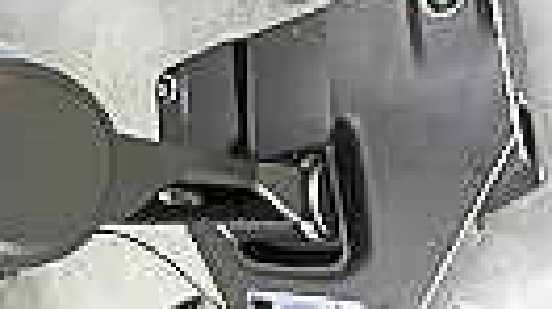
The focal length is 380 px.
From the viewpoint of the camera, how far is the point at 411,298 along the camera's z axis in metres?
0.49

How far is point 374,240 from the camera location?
519mm

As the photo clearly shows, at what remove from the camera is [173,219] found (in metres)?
0.40

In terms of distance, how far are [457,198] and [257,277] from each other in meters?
0.34

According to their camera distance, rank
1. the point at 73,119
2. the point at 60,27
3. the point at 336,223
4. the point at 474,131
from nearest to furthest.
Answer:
the point at 73,119
the point at 474,131
the point at 336,223
the point at 60,27

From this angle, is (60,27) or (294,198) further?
(60,27)

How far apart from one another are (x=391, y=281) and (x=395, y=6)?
0.37 metres

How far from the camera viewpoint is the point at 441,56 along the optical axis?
0.48 meters

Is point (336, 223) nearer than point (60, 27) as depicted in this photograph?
Yes

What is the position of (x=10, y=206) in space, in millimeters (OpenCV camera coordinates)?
(-168, 33, 239)

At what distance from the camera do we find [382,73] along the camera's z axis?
1.712 feet

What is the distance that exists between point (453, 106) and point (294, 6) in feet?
1.77

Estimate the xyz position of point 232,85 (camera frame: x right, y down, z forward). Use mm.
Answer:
(-81, -128, 695)

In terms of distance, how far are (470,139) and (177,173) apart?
34.9 centimetres

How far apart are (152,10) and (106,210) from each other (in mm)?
1033

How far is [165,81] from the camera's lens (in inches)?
30.31

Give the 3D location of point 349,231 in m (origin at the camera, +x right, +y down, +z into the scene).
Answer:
(0.100, 0.106, 0.523)

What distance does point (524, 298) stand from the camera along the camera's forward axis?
2.337ft

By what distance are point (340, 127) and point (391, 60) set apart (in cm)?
11.6

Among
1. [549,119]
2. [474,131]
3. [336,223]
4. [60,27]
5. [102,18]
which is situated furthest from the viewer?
[60,27]

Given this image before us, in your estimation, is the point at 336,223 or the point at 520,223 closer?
the point at 336,223

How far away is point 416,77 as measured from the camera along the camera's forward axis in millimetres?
497

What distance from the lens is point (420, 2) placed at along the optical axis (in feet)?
1.61
